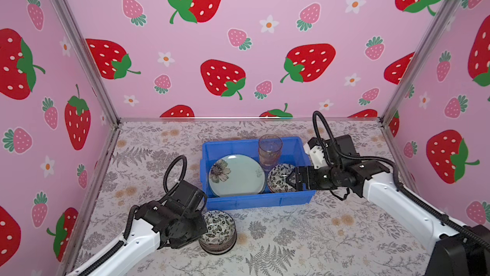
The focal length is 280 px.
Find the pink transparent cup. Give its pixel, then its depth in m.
(269, 145), 1.028 m
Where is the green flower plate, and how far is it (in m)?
(233, 175), 1.024 m
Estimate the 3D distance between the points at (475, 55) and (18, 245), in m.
1.338
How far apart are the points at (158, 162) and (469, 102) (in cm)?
103.5
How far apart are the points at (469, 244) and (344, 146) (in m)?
0.293
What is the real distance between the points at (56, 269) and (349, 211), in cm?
96.2
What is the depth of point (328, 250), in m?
0.885
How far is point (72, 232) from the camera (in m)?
0.970
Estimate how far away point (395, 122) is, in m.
1.230
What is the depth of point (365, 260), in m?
0.862
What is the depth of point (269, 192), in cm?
95.3
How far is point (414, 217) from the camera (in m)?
0.502
